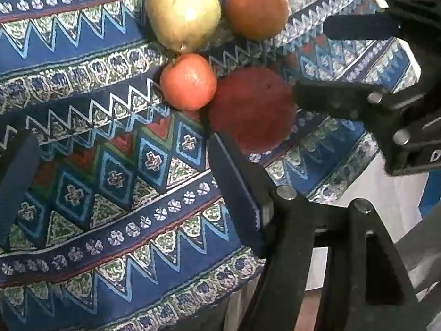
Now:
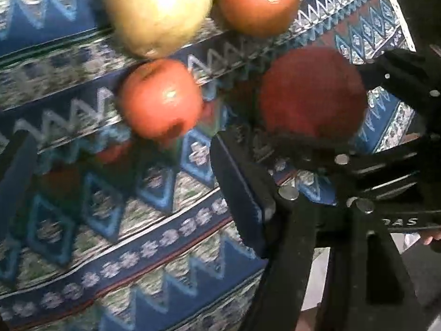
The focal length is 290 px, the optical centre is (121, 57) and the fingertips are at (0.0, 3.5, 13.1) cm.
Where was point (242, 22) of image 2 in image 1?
[246, 32]
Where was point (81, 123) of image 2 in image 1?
[136, 102]
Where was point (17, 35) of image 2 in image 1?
[86, 42]
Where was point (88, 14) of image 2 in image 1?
[135, 29]
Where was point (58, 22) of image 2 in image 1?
[114, 34]
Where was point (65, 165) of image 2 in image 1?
[125, 133]
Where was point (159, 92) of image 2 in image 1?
[188, 81]
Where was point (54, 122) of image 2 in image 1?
[116, 101]
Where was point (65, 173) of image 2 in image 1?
[125, 138]
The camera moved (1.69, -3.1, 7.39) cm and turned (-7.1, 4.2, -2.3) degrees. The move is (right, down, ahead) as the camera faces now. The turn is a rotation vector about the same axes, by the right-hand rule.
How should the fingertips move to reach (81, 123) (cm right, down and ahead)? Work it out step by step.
Same point in image 1: (136, 102)
Lens distortion: small
With the camera's turn undone = (136, 102) rotated by (7.1, -4.2, 2.3) degrees = (114, 66)
Parallax in y = 66 − 123 = -57 px
Pixels from centre = 66 − 57 = 9 px
Depth = (focal length × move down − pixels from centre × move ahead) ÷ parallax = (290 × (-3.1) − 9 × 7.39) ÷ (-57) = (-899 − 66.51) ÷ (-57) = -965.51 ÷ (-57) = 16.9 cm
Right of the camera = (x − centre x) × depth ÷ focal length = (81 − 121) × 16.9 ÷ 290 = -2.3 cm
Down from the camera = (y − centre y) × depth ÷ focal length = (123 − 57) × 16.9 ÷ 290 = 3.8 cm
From the fingertips = (right, down, depth) − fingertips = (-2.3, 3.8, 16.9) − (0.0, 3.5, 13.1) = (-2.3, 0.3, 3.8) cm
Would the fingertips close on that exact spot? no
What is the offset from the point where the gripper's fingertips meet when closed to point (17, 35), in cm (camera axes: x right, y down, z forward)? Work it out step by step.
Same point in image 1: (86, 42)
Lens distortion: too large to triangulate
Depth by eye ≈ 17.2 cm
Right of the camera ≈ -6.5 cm
Down from the camera ≈ -1.4 cm
From the fingertips = (right, down, depth) − fingertips = (-6.5, -1.4, 17.2) − (0.0, 3.5, 13.1) = (-6.5, -4.9, 4.1) cm
Would the fingertips close on that exact spot? no
